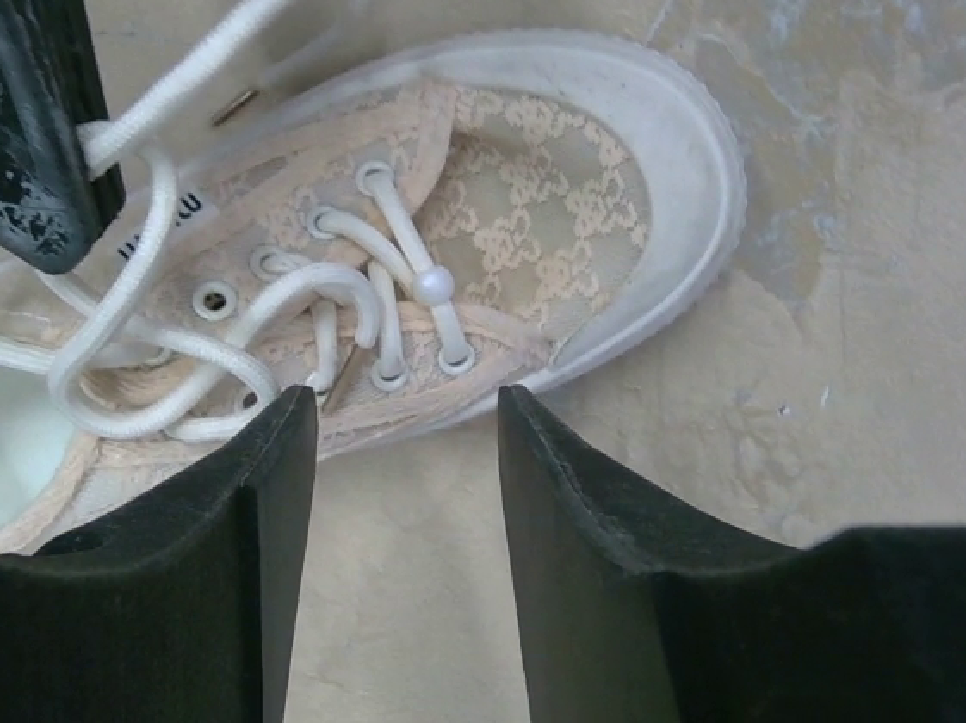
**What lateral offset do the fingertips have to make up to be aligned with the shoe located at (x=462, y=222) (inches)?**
0.5 inches right.

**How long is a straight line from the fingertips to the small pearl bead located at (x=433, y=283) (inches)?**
About 1.2 inches.

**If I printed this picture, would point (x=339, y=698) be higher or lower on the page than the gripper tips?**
Lower.

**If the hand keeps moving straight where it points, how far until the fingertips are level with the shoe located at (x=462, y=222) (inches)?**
About 2.2 inches.

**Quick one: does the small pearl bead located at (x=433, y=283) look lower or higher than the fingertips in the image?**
Higher.

